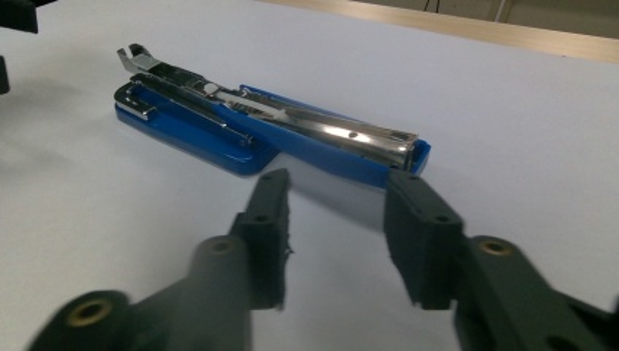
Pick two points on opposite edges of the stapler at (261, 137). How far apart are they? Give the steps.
True size ≈ 4.6 cm
Opposite edges: (249, 174), (275, 95)
Size in pixels = √((275 − 249)² + (174 − 95)²) = 83 px
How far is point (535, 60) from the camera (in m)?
0.24
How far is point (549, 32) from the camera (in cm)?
31.4
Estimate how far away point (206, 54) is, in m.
0.29
